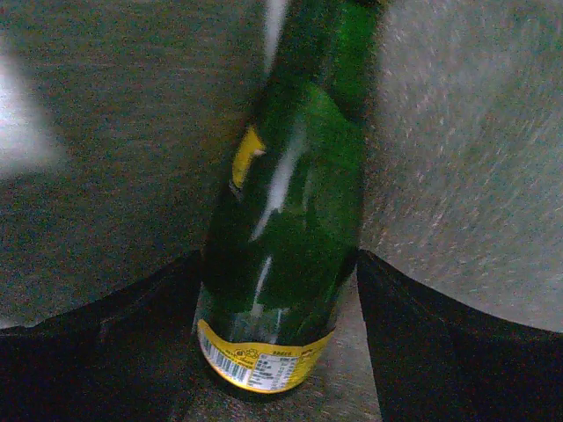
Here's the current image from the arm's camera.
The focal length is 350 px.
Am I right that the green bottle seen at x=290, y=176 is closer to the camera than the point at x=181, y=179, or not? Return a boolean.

true

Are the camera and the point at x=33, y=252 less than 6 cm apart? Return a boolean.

false

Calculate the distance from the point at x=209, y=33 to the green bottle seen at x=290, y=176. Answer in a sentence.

Measured in 3D, the distance from the point at x=209, y=33 to the green bottle seen at x=290, y=176 is 61 mm.

